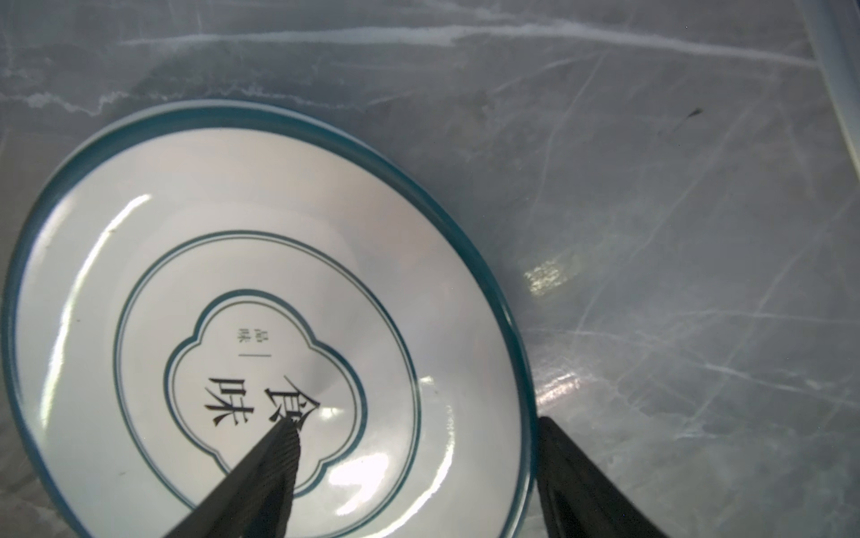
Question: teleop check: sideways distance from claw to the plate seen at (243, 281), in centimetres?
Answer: left: 5.9 cm

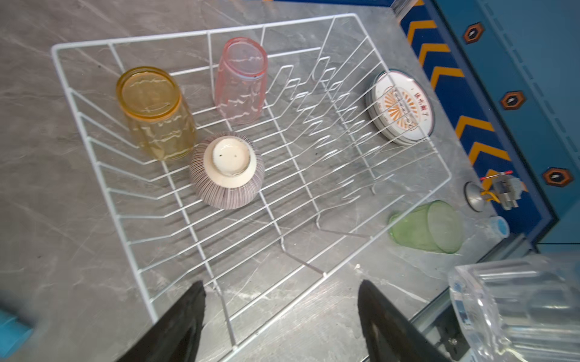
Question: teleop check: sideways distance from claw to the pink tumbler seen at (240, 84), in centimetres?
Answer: left: 5.3 cm

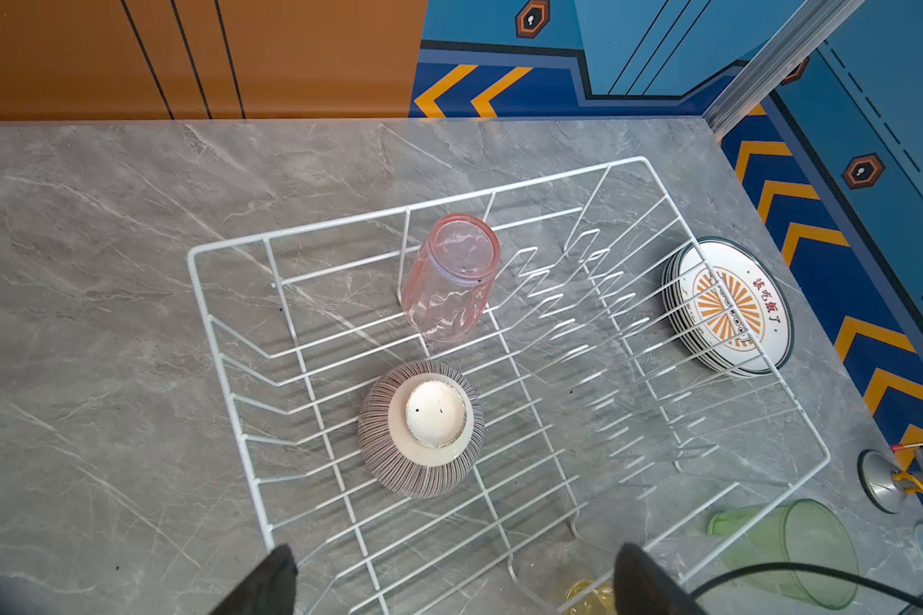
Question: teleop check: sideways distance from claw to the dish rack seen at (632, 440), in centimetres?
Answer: right: 20.2 cm

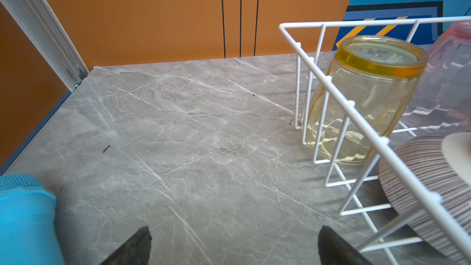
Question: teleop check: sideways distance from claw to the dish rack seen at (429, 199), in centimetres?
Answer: right: 7.1 cm

